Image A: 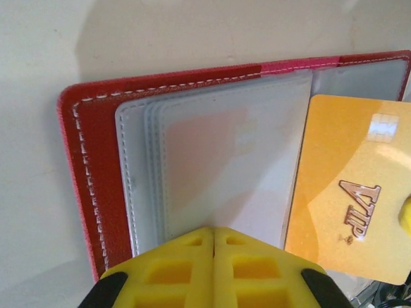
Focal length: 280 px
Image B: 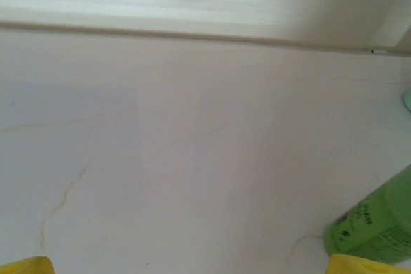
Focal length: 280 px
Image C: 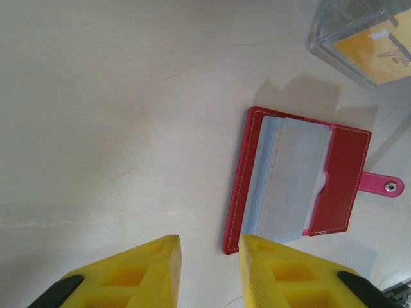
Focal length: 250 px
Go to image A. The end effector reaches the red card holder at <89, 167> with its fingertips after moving 2.9 centimeters left, 3.8 centimeters up and 1.4 centimeters back.
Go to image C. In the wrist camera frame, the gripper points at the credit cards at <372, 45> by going up.
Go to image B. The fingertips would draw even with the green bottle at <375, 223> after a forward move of 8.2 centimeters.
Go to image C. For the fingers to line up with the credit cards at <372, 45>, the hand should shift 12.3 centimeters right.
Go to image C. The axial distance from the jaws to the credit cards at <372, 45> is 13.7 centimeters.
